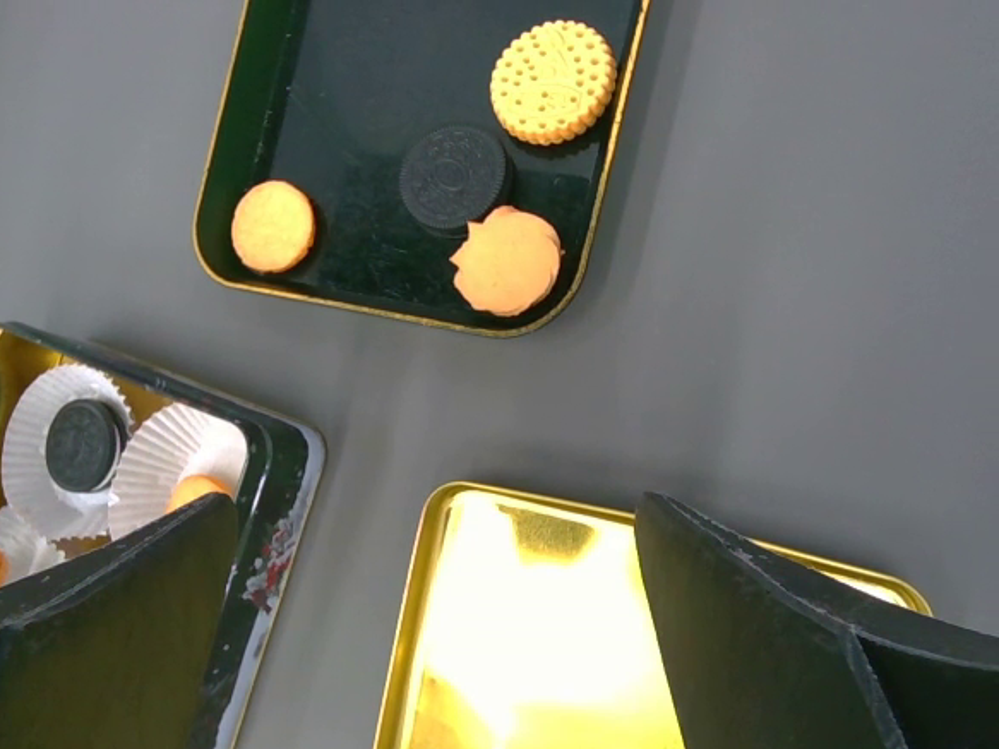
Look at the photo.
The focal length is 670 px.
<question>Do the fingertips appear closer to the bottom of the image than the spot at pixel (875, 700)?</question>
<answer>No.</answer>
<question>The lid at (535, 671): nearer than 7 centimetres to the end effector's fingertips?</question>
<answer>No.</answer>
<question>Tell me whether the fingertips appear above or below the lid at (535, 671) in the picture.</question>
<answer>Above.</answer>
